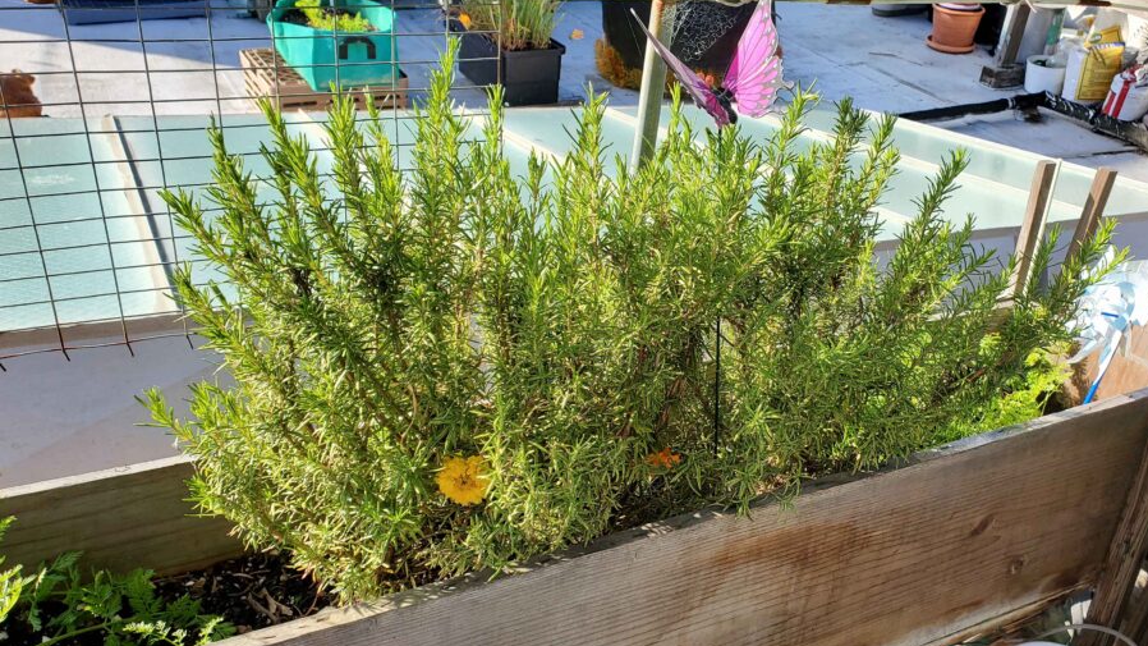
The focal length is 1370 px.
Could you estimate how far the rosemary plant at 578,333 is from the camera? Give it in centimeters.

144 centimeters

